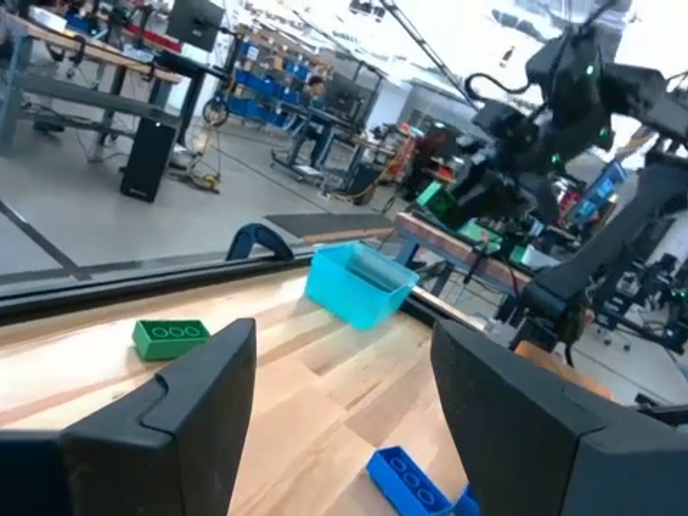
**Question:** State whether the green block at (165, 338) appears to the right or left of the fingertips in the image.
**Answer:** left

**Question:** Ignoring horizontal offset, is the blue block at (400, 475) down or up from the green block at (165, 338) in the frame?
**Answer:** down

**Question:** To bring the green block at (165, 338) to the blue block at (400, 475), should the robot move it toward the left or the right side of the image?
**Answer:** right

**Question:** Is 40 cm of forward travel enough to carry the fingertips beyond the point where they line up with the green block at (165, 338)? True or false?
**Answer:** true

